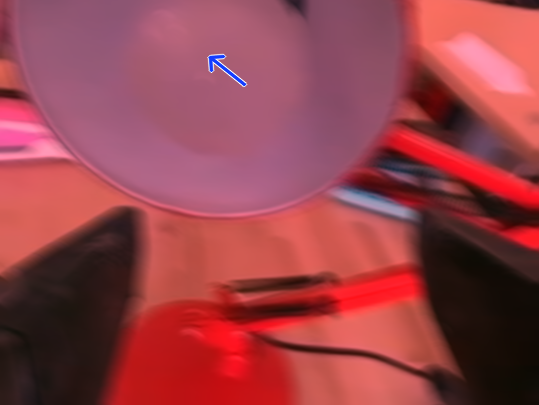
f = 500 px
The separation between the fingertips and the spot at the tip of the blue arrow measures 66 millimetres.
